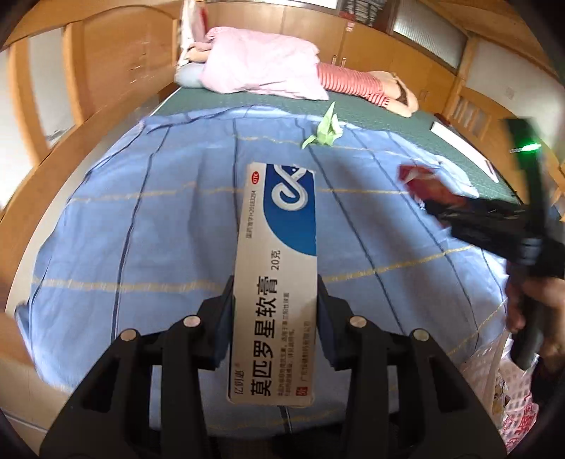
Is the width of the white-and-blue ointment box at (275,287) greater than 9 cm? -> No.
Look at the blue cloth at (142,243). Is the white-and-blue ointment box at (275,287) closer to the camera than that, or farther? -> Closer.
to bring the blue cloth at (142,243) to the red-and-white striped fabric at (336,78), closer to camera or farther from camera? -> Farther.
Left or right: in which direction does the blue cloth at (142,243) need to move to be horizontally centred, with the camera kept still? -> Right.
Which way along the image's horizontal axis does the blue cloth at (142,243) need to go to meet the red-and-white striped fabric at (336,78)? Reply with left or right. -> Right.
The blue cloth at (142,243) doesn't move. Which way, right or left, does the white-and-blue ointment box at (275,287) need to travel in the image to reach it? -> Left.
